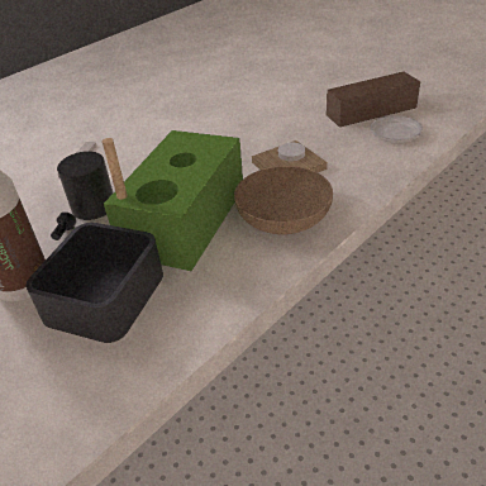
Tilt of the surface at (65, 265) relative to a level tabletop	90 deg
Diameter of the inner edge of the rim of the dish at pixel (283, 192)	11 cm
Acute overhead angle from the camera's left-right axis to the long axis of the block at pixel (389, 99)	20 deg
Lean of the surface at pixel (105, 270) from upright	90 deg
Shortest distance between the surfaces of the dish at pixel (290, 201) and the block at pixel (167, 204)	1 cm
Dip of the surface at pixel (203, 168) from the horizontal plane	1 deg
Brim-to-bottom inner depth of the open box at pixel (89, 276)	4 cm
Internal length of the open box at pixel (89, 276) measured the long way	10 cm
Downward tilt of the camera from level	40 deg
